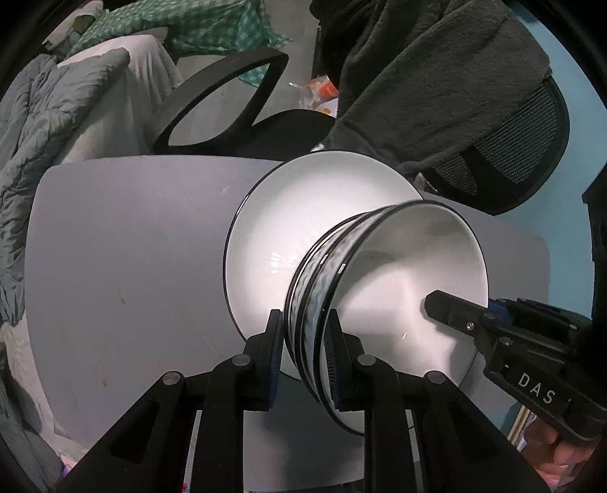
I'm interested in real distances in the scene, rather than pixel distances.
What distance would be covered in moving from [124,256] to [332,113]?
764 millimetres

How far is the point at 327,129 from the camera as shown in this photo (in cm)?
43.5

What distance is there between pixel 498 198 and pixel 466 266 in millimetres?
331

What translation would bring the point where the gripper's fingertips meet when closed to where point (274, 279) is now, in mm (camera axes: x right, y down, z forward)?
(-18, -19, 23)

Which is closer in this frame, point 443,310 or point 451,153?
point 443,310

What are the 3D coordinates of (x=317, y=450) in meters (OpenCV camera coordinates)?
(0.016, 0.212, 0.188)

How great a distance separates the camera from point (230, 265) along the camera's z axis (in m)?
0.144

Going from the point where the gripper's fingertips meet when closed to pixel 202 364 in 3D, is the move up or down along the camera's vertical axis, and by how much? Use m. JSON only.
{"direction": "down", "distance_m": 0.060}

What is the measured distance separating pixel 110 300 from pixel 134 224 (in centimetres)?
7.6

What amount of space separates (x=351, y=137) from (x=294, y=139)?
0.371 feet

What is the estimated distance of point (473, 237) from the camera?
9.5cm

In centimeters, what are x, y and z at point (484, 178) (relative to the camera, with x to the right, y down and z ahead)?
(33.0, -14.0, 30.9)

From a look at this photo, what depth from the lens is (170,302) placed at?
0.566 ft

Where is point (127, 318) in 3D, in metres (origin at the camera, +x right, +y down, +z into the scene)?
(-0.159, 0.057, 0.162)

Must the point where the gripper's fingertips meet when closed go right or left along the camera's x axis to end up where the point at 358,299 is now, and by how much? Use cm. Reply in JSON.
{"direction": "right", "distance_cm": 3.4}

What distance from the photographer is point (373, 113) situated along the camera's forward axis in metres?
0.355

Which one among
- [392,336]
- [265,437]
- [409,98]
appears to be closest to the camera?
[392,336]

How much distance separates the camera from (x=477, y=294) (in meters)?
0.103

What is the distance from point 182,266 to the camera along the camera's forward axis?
17.7cm

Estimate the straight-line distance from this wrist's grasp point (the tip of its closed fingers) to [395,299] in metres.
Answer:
0.061

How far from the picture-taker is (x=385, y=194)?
17.0 centimetres

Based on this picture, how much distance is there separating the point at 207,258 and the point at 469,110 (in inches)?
16.42

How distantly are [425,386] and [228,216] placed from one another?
7.11 inches

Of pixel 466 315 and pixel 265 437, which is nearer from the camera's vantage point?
pixel 466 315

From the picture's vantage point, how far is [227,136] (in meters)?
0.400

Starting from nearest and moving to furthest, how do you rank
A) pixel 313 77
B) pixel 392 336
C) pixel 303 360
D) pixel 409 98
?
pixel 303 360 → pixel 392 336 → pixel 409 98 → pixel 313 77
